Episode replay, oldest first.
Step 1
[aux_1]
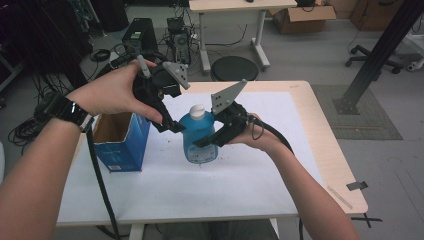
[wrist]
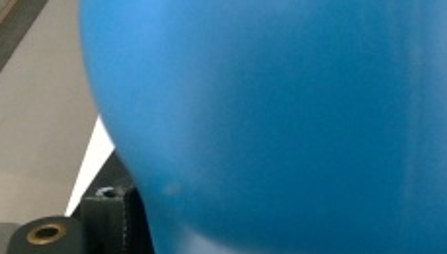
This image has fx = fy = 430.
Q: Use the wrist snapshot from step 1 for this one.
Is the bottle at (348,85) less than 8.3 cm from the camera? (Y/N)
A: Y
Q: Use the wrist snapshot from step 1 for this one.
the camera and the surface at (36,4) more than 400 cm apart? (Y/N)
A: N
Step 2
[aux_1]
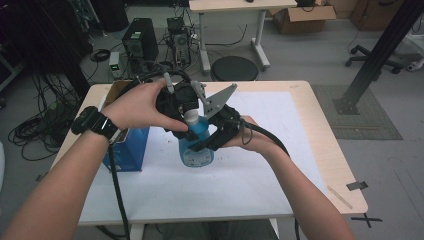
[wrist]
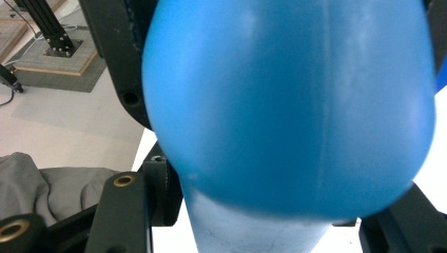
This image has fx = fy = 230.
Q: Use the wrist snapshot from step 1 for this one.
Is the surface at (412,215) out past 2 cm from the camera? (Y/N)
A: Y
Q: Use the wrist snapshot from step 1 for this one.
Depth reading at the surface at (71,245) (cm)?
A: 6.6
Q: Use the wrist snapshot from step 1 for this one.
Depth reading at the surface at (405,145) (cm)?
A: 4.2
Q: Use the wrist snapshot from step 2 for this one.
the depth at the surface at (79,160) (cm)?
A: 106.3
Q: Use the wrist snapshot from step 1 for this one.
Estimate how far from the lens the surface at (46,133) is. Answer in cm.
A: 122.5
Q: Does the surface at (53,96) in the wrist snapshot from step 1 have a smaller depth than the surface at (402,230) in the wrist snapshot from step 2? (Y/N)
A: N
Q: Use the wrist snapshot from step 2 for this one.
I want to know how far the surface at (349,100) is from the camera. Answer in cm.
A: 4.3
